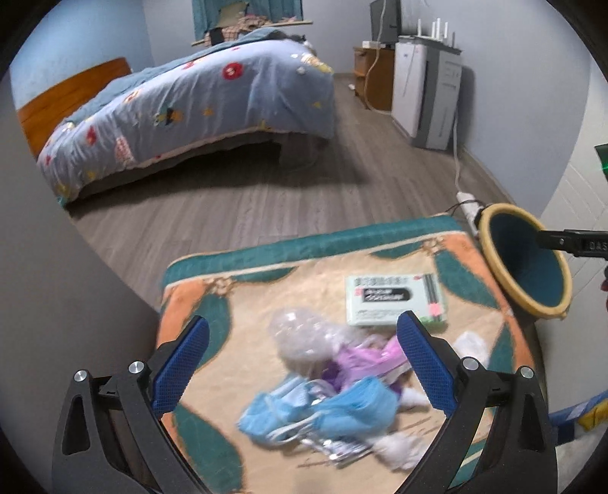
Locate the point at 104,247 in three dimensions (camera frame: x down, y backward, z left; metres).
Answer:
(-0.012, -0.735, 0.865)

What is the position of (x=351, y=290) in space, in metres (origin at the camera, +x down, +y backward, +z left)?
(0.049, -0.283, -0.058)

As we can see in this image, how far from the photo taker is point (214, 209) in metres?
0.80

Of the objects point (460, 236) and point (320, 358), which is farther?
point (460, 236)

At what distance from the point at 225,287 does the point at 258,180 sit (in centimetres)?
67.5

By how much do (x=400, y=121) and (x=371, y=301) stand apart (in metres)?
1.26

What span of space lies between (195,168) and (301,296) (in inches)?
39.55

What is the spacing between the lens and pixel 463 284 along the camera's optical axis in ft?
0.93

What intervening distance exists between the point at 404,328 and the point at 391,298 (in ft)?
0.60

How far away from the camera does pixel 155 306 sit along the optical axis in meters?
0.56

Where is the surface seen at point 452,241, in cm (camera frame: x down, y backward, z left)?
(-1.6, -32.7, -24.0)

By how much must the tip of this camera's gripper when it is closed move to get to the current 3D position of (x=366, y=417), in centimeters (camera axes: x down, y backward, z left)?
(10.8, -2.8, -5.3)

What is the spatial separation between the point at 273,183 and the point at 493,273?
78.1 centimetres

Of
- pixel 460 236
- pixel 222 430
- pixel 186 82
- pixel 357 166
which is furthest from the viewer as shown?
pixel 357 166

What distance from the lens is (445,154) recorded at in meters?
1.01

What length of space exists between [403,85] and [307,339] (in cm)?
133.9

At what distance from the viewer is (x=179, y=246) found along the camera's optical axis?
2.294ft

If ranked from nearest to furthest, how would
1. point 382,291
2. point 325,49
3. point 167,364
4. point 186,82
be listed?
point 167,364, point 382,291, point 186,82, point 325,49

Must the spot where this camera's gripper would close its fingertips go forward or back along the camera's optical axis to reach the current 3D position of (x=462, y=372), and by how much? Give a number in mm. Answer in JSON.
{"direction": "back", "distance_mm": 72}

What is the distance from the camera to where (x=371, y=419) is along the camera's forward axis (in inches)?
6.21

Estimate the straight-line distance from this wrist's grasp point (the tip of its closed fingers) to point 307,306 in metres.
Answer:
0.17

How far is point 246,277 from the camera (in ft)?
1.04

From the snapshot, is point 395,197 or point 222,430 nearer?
point 222,430

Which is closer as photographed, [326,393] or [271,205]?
[326,393]

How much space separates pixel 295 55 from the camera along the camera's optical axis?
602 millimetres

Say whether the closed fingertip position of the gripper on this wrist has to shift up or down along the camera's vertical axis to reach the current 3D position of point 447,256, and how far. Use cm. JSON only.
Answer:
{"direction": "up", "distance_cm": 2.6}

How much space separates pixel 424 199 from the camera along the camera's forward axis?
2.527 ft
